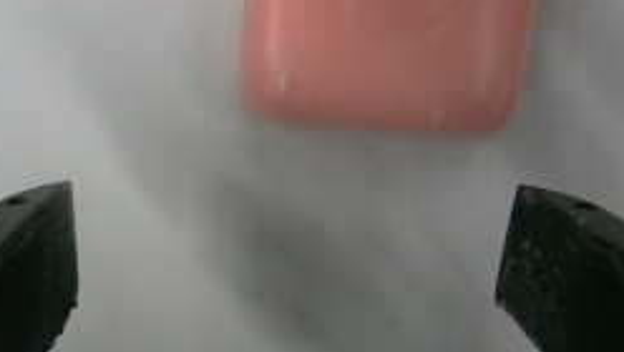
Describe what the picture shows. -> A blurry, smooth pinkish-red object with rounded corners sits on a pale grey surface, partly cut off at the top, with two dark gripper jaws at the sides.
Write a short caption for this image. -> Pinkish-red block ahead of open gripper jaws
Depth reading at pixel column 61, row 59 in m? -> 0.126 metres
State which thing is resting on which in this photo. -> A pinkish-red object with rounded corners is on a pale grey surface.
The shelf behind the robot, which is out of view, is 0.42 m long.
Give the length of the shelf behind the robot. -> The shelf behind the robot is 0.42 m long.
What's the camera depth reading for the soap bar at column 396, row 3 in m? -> 0.099 metres
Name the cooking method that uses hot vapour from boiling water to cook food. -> Steaming
